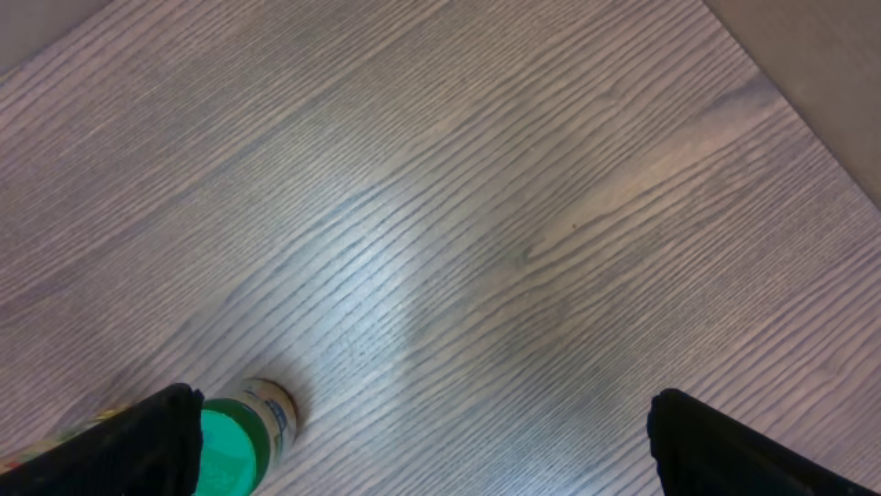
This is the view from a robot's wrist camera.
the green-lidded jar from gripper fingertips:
22 cm.
